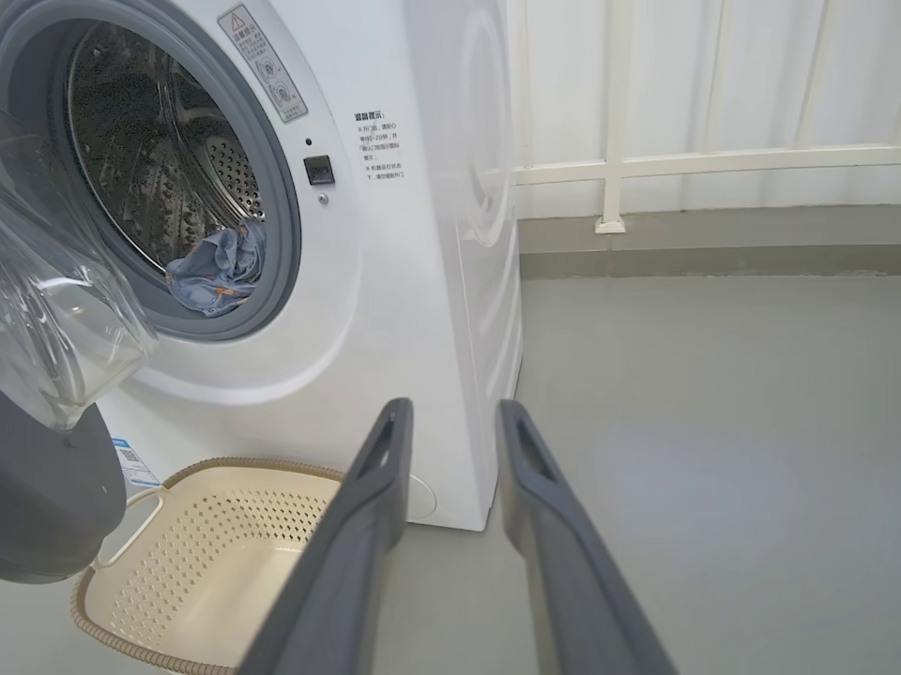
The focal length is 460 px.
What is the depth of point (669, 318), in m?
0.889
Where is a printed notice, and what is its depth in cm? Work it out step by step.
Position in the image: (379, 148)
Opposite edges: (374, 110), (384, 179)
Size in pixels = √((384 − 374)² + (179 − 110)²) = 70 px
Physical size ≈ 4.6 cm
Distance from the camera = focal length × physical size ÷ size in pixels = 460 × 4.6 ÷ 70 = 30.2 cm
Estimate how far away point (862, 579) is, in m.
0.434
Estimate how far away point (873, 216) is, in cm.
95.9
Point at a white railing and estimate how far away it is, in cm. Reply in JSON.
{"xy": [804, 156], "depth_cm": 88.7}
